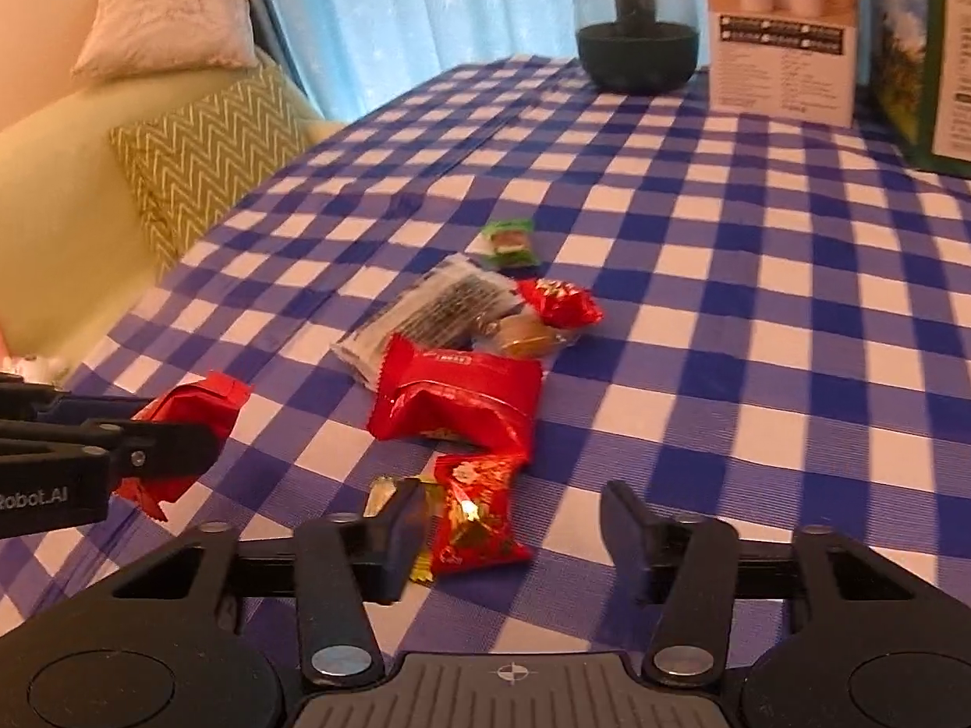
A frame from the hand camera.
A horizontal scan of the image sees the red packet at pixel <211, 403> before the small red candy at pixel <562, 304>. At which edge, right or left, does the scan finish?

Right.

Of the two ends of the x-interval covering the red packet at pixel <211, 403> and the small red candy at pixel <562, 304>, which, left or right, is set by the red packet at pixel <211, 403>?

Left.

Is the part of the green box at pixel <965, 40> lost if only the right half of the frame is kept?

No.

